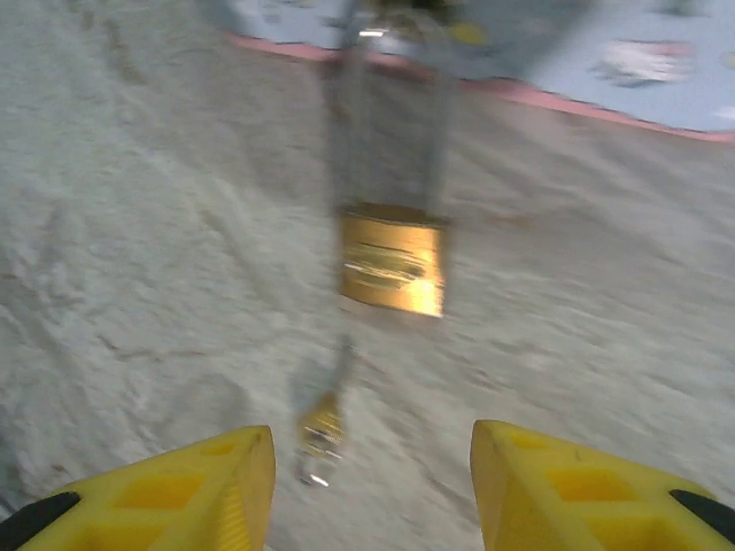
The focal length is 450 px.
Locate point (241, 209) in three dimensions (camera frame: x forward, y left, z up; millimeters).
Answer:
(151, 43, 22)

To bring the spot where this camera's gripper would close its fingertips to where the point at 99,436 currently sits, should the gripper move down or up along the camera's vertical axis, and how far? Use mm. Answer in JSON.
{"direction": "down", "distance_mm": 22}

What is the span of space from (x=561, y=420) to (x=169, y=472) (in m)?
0.095

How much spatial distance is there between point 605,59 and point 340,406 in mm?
125

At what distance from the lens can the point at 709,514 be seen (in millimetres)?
58

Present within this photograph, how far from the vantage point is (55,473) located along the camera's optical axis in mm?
163

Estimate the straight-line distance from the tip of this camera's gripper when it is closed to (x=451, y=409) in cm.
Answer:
3.9

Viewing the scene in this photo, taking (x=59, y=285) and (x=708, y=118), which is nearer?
(x=708, y=118)

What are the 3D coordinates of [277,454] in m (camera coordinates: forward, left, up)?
(0.139, 0.029, -0.055)

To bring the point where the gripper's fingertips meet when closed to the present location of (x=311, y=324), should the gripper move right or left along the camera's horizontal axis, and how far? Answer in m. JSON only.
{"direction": "left", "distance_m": 0.019}

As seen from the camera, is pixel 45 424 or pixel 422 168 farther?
pixel 45 424

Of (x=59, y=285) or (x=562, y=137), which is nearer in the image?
(x=562, y=137)

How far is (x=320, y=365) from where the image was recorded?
138mm

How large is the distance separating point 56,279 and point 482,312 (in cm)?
15.9

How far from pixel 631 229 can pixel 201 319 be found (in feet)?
0.437

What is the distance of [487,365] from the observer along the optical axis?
124mm

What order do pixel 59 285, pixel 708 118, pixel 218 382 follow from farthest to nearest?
pixel 59 285 → pixel 218 382 → pixel 708 118

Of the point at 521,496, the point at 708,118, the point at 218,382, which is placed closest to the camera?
the point at 521,496

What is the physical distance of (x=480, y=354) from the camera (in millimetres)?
125

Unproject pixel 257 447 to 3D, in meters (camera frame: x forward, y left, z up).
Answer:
(0.083, 0.021, -0.032)

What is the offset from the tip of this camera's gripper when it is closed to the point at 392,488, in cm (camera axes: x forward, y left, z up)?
(3.5, -0.6, -2.6)

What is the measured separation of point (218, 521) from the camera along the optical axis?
6.4 centimetres

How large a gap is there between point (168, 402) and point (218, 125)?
0.097m

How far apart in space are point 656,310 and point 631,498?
6.7 centimetres

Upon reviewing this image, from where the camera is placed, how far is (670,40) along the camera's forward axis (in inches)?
4.67

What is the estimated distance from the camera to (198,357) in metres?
0.150

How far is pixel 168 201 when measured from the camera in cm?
16.0
